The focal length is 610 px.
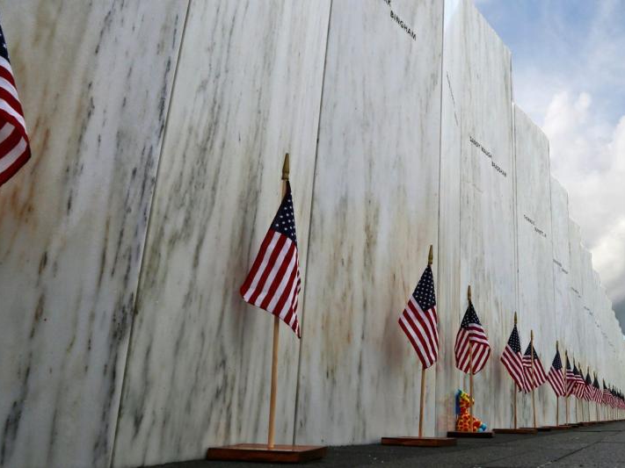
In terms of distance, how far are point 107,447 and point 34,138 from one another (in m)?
1.99

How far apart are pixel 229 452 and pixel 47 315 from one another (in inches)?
70.0

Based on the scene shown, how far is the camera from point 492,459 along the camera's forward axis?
17.0 feet

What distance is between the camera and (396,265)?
813 cm

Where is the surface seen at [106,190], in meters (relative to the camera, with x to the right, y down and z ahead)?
(-1.38, -0.29, 4.10)

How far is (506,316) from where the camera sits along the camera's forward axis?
45.8 ft

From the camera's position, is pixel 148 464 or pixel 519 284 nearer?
pixel 148 464

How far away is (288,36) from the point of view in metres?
6.26

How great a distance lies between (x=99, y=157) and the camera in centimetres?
406

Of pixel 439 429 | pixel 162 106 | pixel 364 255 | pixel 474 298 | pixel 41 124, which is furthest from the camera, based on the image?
pixel 474 298

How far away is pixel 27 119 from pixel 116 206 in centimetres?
78

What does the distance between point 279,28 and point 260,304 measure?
288 centimetres

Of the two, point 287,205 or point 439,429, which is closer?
point 287,205

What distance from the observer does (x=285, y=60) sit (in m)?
6.18

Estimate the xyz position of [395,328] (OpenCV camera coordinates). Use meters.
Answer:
(1.07, 1.23, 7.90)

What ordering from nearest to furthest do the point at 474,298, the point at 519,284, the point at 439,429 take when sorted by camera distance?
the point at 439,429 → the point at 474,298 → the point at 519,284

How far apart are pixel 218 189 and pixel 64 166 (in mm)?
1487

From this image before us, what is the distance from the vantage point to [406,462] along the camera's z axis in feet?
16.0

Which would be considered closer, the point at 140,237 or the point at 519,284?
the point at 140,237

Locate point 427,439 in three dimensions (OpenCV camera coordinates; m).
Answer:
(1.29, 2.30, 6.81)

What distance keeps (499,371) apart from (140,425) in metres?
10.5

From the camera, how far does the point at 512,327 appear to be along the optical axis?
14287 millimetres

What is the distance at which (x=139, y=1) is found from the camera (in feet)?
14.9
